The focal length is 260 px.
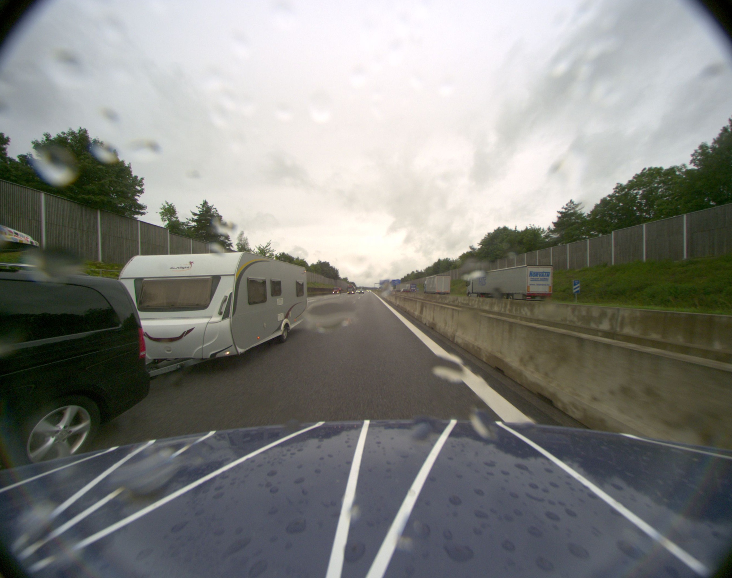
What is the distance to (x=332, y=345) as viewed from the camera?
25.4 feet

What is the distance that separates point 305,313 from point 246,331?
15.9ft

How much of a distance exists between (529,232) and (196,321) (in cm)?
6916

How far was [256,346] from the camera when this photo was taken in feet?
19.1

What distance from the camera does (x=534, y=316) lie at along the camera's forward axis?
997cm

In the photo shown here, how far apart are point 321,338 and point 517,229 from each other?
71.7 meters

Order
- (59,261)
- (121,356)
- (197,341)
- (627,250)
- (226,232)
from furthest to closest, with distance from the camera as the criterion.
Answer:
(226,232)
(627,250)
(197,341)
(121,356)
(59,261)

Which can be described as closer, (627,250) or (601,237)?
(627,250)

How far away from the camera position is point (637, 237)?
3249 cm

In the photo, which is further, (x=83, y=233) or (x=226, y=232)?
(x=226, y=232)

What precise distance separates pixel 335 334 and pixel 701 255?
129 ft

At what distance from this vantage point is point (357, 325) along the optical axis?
11698 millimetres

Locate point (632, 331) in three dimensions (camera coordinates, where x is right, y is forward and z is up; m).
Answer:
(6.46, 6.27, -0.96)

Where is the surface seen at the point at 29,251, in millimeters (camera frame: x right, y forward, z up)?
(-2982, 2270, 356)

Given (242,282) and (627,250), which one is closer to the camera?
(242,282)

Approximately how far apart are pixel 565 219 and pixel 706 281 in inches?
1166

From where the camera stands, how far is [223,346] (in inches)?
189

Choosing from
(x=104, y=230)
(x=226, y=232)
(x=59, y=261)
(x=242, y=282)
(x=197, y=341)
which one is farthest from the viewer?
(x=226, y=232)

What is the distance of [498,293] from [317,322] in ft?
85.6

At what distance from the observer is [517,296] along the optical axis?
2743 cm

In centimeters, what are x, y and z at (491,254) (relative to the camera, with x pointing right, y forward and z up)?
(3428, 7099, 1042)

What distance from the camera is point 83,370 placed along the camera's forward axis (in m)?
2.48

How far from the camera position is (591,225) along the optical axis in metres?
41.6
